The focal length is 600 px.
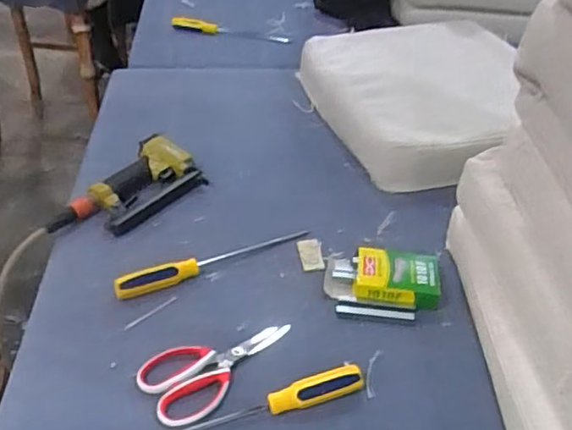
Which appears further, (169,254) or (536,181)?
(169,254)

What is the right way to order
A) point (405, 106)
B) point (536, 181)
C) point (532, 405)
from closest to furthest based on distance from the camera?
point (532, 405), point (536, 181), point (405, 106)

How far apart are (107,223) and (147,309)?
200mm

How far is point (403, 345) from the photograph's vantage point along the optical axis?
0.786m

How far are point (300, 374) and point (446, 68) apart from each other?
2.490ft

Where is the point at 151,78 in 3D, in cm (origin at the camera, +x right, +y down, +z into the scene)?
(-30.2, -30.6, 135.0)

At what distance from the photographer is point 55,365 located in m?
0.749

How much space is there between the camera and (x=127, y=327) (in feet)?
2.568

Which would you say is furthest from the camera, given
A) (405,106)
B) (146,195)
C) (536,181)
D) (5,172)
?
(5,172)

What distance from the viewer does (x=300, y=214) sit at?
0.966 meters

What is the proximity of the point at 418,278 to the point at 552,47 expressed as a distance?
333 millimetres

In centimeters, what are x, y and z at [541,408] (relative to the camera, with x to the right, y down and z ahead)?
(26.7, 20.3, 63.2)

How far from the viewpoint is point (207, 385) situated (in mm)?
711

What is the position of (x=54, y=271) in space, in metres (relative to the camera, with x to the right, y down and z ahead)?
(-0.333, 0.081, 0.868)

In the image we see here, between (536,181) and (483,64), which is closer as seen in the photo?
(536,181)

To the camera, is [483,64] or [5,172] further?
[5,172]

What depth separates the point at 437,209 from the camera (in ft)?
3.275

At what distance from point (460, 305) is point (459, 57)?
60.8 cm

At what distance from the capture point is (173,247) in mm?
888

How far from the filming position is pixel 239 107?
122.9cm

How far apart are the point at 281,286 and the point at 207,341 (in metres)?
0.146

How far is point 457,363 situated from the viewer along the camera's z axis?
781mm

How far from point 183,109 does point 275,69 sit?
0.974 feet
